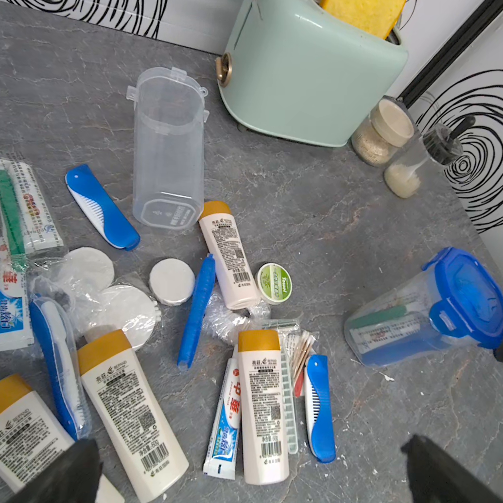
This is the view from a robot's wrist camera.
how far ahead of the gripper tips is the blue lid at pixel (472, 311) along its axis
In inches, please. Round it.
Estimated 7 in.

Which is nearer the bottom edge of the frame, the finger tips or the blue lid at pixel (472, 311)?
The finger tips are closer to the bottom edge than the blue lid at pixel (472, 311).

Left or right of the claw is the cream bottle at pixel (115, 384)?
Pretty sure it's left.

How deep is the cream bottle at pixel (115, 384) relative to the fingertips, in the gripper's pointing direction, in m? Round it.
0.12 m in the pointing direction.

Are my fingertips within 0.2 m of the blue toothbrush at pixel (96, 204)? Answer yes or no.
no

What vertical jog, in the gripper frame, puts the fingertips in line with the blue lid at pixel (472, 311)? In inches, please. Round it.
The gripper's vertical error to the blue lid at pixel (472, 311), expressed in its own frame, is 3 in down.

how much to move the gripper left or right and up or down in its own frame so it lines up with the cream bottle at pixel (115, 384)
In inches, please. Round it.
It's 4 in left and 4 in down in the gripper's frame.

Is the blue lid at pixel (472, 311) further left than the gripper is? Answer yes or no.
no

